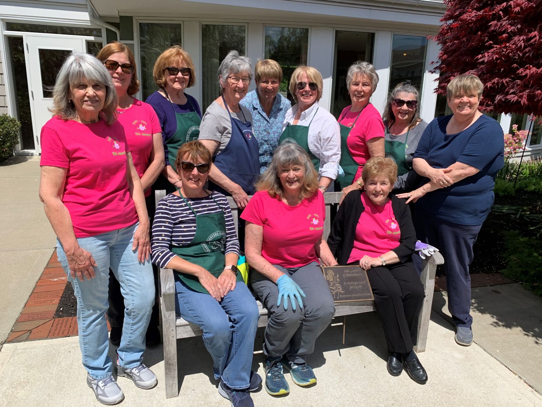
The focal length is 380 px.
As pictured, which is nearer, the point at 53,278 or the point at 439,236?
the point at 439,236

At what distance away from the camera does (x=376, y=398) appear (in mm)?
2475

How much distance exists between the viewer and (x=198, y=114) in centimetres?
315

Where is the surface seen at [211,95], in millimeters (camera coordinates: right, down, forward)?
(-1298, -2350, 8328)

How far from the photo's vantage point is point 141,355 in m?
2.59

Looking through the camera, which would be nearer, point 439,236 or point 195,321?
point 195,321

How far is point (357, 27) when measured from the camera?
845cm

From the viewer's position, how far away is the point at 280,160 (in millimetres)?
2699

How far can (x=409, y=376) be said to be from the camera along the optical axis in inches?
105

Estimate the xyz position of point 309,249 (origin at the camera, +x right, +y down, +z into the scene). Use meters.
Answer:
(0.28, 0.33, 2.82)

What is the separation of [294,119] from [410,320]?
1841 millimetres

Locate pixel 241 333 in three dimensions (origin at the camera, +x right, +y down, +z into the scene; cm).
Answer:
(-18, 81, 239)

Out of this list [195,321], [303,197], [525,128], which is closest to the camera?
[195,321]

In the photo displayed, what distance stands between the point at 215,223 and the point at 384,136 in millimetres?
1780

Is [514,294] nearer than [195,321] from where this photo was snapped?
No

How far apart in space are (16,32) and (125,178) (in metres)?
8.95

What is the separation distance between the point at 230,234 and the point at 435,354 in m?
1.82

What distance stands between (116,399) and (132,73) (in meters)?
2.15

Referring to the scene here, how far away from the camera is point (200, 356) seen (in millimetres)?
2848

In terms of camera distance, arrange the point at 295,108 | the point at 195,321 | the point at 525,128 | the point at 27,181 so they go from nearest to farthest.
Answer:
the point at 195,321, the point at 295,108, the point at 27,181, the point at 525,128

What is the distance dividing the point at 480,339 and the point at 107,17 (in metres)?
8.94

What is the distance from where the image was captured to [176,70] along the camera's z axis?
9.53 ft

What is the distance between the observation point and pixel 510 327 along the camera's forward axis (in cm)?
330
